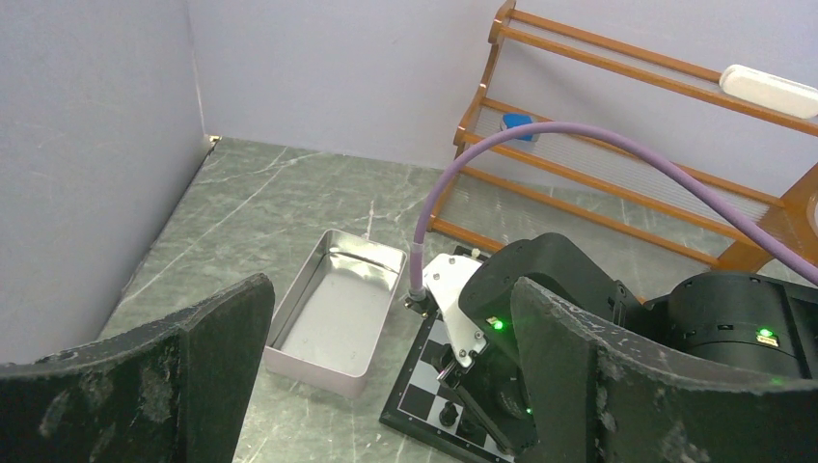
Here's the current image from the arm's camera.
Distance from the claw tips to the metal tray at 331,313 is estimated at 15 inches.
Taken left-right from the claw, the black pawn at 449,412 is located 2 inches right.
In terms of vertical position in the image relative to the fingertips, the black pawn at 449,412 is further down.
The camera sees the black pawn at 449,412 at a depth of 17 inches.
